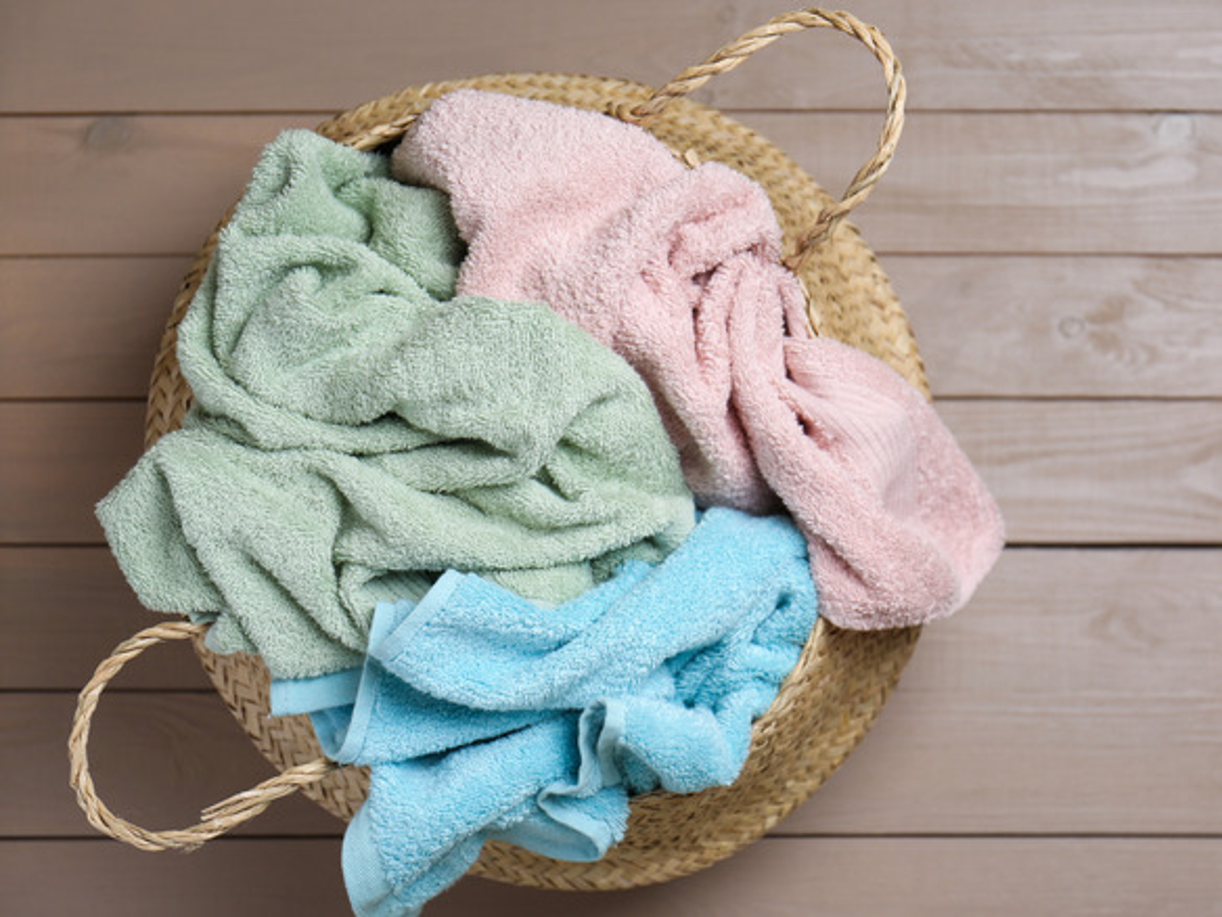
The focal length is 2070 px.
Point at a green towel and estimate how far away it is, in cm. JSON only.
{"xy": [377, 430], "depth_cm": 102.1}
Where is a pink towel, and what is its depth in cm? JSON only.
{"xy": [716, 342], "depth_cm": 106.1}
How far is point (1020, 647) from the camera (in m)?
1.416
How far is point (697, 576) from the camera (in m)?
1.041
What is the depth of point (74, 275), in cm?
141.0
